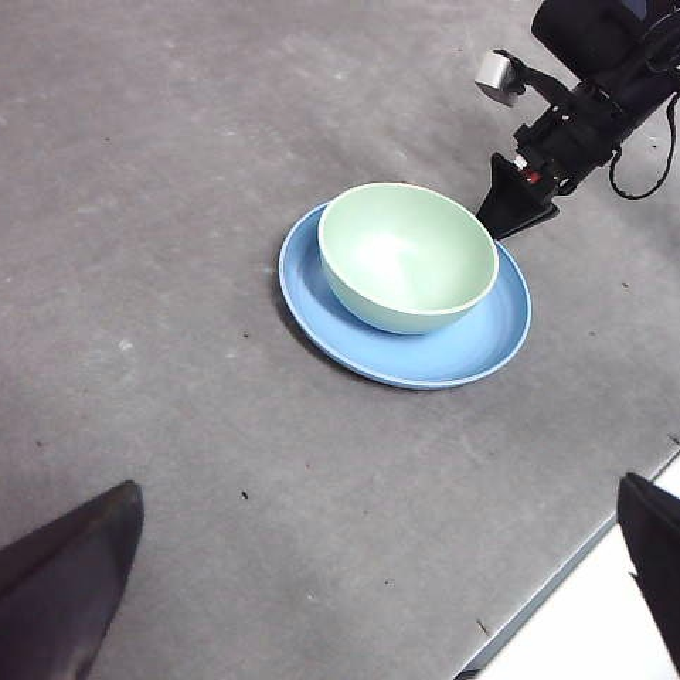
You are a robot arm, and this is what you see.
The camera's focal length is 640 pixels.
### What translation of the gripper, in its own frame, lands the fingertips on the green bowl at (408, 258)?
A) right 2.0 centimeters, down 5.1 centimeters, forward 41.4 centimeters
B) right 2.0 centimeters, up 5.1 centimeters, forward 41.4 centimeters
A)

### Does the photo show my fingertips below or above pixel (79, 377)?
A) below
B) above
A)

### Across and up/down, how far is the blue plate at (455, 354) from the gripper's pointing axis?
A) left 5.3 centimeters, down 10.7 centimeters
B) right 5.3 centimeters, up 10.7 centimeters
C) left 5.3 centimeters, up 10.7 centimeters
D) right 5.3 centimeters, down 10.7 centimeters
D)

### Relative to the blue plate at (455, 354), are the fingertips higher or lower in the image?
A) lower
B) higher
A)

